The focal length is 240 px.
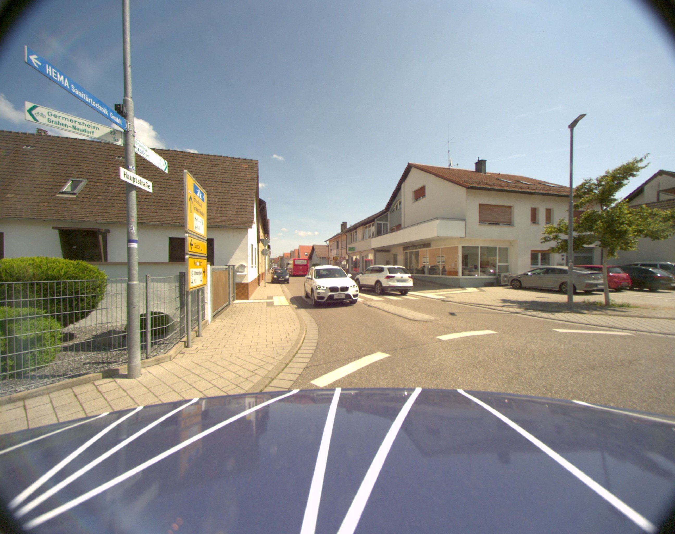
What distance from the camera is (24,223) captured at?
345 inches

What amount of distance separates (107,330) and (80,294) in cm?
196

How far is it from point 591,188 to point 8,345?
15.8 metres

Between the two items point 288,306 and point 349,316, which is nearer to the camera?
point 349,316

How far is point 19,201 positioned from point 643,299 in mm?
27247

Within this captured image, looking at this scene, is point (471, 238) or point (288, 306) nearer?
point (288, 306)

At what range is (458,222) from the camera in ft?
51.8

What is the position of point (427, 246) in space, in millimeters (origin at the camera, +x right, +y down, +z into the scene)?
(7458, -1938, 19915)

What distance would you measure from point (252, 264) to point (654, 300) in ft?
64.8

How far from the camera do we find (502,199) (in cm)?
1660

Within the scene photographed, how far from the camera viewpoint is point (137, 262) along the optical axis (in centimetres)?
1000

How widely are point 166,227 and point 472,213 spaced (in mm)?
17461

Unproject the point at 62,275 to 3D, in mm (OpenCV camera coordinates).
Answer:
(-4928, 114, 4235)

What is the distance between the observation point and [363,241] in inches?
1115

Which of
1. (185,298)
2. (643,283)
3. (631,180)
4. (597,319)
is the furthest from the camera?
(643,283)

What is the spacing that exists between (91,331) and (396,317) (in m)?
8.00

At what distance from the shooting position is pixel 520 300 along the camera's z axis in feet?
35.6

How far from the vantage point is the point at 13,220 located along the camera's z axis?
873cm

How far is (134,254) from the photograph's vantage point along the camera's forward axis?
32.7 feet

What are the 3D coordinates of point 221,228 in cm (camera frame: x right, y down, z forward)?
(-519, -181, 1046)

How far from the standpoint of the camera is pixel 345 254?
39486 millimetres

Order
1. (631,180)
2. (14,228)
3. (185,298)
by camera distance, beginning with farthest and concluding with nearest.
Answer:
(14,228)
(631,180)
(185,298)

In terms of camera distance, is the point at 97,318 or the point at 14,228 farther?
the point at 14,228
